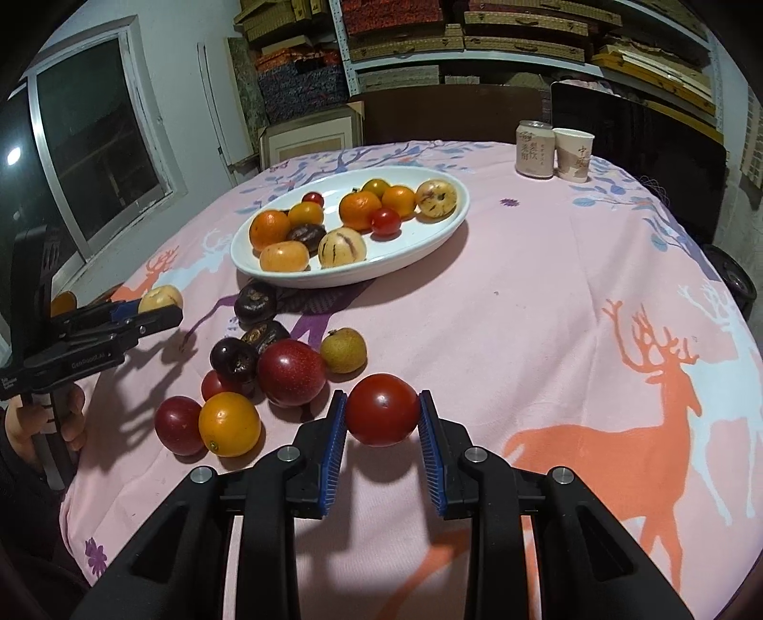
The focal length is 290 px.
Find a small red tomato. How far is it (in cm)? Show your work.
Location: (382, 408)
Edge pixels: (355, 437), (407, 384)
Span in pixels = sqrt((407 - 355)^2 + (437 - 384)^2) = 74 px
Physical span: about 2.9 cm
Distance = focal length * physical span / span in pixels = 290 * 2.9 / 74 = 11.4 cm
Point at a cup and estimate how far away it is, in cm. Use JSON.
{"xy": [573, 145], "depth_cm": 31.7}
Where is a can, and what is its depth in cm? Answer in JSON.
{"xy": [536, 140], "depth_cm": 33.3}
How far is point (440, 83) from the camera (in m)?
0.982
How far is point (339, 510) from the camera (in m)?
0.122
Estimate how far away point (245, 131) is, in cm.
128.3
